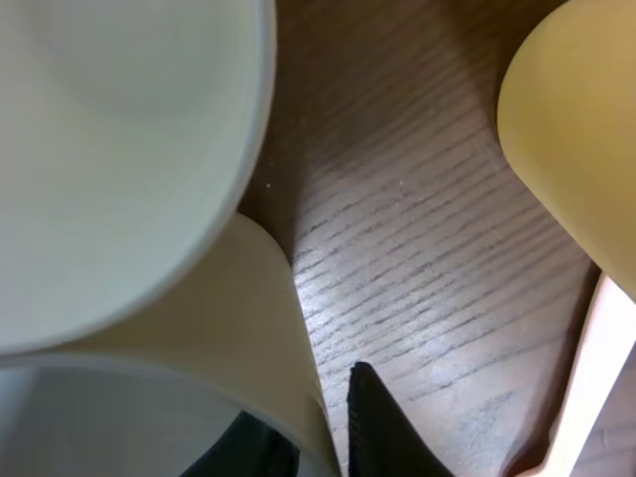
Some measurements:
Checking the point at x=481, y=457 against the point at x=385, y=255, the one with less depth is the point at x=385, y=255.
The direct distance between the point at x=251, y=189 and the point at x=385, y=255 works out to 4.8 centimetres.
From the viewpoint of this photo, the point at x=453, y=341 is 16.1 centimetres away.
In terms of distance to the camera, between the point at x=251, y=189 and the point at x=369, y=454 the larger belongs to the point at x=251, y=189.
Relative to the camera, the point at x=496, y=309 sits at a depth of 15.5 centimetres.
